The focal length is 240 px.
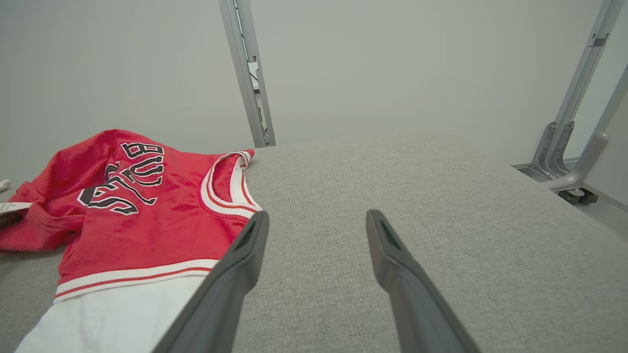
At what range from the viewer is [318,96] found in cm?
69.1

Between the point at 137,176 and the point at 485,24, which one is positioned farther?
the point at 485,24

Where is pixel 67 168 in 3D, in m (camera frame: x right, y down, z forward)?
(-0.323, -0.008, 0.307)

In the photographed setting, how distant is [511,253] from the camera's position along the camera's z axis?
212 millimetres

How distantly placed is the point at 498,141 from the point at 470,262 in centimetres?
84.2

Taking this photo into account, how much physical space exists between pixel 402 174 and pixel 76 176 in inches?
17.68

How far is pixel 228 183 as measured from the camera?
12.61 inches

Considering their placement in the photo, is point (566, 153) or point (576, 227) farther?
point (566, 153)

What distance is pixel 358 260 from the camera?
216 mm

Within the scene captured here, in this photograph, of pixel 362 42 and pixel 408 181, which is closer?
pixel 408 181

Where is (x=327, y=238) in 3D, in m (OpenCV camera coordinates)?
(0.015, 0.063, 0.240)

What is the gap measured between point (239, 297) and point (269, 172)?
0.295 m

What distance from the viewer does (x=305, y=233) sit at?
9.70 inches

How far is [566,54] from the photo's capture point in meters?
0.677

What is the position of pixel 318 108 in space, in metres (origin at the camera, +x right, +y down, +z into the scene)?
(0.018, -0.196, 0.708)

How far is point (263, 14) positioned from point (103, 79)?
450 millimetres

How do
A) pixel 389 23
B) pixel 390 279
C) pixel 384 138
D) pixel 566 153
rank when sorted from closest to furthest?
1. pixel 390 279
2. pixel 384 138
3. pixel 389 23
4. pixel 566 153

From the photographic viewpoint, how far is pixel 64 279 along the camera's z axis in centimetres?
20.3

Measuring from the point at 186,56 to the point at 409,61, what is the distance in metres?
0.592

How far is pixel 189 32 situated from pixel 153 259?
56.9 centimetres

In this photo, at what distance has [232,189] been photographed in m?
0.313

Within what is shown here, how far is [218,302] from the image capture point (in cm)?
6.5

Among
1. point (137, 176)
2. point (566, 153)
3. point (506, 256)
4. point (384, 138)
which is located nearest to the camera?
point (506, 256)
